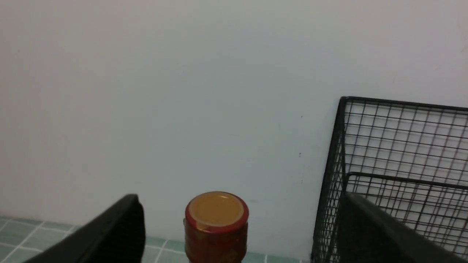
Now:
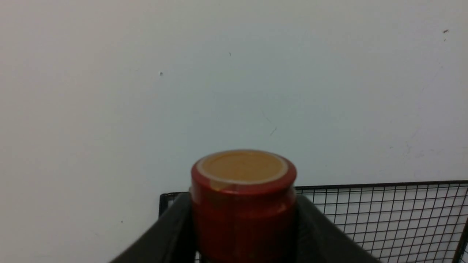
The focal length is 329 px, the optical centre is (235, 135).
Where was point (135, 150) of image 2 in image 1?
[334, 61]
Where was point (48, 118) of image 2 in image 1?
[272, 24]
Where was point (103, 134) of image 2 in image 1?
[311, 43]
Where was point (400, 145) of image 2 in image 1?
out of view
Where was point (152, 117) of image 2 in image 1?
[356, 31]
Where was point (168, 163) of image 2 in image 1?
[359, 76]
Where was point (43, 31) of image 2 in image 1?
out of view
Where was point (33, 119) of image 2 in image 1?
[261, 25]
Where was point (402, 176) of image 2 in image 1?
out of view
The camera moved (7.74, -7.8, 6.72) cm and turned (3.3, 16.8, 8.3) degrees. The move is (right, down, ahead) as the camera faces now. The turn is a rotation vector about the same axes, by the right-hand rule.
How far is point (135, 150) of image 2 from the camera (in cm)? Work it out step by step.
Same point in image 1: (334, 61)
Lens distortion: small
Without the rotation = (334, 61) rotated by (-3.3, -16.8, -8.3) degrees = (225, 77)
Disparity in x = 225 - 135 = 90 px
Pixels from centre = 225 - 235 = -10 px
Depth = (focal length × move right - pixels from centre × move ahead) / disparity = (329 × 7.74 - (-10) × 6.72) / 90 = (2546.46 - (-67.2)) / 90 = 2613.66 / 90 = 29.0 cm
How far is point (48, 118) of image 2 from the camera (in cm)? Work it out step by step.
Same point in image 1: (272, 24)
Lens distortion: small
Without the rotation = (272, 24) rotated by (-3.3, -16.8, -8.3) degrees = (160, 46)
Disparity in x = 160 - 48 = 112 px
Pixels from centre = 160 - 235 = -75 px
Depth = (focal length × move right - pixels from centre × move ahead) / disparity = (329 × 7.74 - (-75) × 6.72) / 112 = (2546.46 - (-504)) / 112 = 3050.46 / 112 = 27.2 cm
